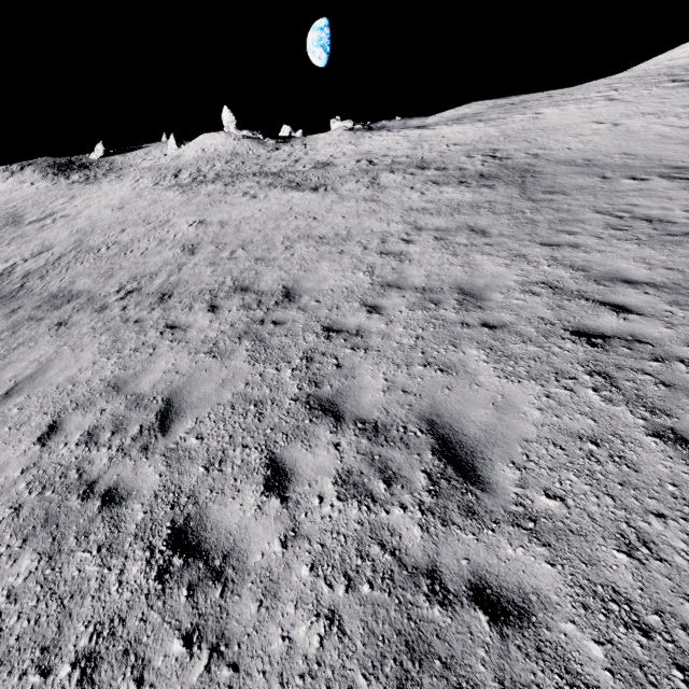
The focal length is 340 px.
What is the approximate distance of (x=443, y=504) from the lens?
324 centimetres

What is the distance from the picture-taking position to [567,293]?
20.5ft

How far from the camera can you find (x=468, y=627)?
2.43 metres

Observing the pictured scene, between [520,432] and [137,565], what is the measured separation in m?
4.08

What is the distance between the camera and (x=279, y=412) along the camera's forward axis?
477 centimetres

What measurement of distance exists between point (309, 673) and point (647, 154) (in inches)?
769

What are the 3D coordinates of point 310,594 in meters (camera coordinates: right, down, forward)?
(-0.27, 2.02, 2.78)

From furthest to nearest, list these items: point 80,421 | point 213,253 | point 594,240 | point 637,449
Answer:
1. point 213,253
2. point 594,240
3. point 80,421
4. point 637,449

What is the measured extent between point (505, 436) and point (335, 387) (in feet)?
7.63

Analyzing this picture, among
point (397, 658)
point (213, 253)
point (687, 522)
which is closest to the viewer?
point (397, 658)

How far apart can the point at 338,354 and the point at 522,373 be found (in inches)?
109

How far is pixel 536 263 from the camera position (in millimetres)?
7527

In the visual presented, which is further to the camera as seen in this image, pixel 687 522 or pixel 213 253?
pixel 213 253

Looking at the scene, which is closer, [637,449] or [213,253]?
[637,449]

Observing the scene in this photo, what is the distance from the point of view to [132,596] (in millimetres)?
3012

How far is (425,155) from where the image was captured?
20797 millimetres

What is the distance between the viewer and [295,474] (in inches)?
151

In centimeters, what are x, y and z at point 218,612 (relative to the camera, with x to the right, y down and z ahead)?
(-103, 217, 279)

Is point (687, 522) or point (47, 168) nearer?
point (687, 522)

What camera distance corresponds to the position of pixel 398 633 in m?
2.46

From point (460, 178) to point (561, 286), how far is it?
10.9 metres

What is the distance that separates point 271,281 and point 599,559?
856 cm

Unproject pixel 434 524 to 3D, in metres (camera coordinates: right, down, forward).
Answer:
(0.81, 1.62, 3.09)
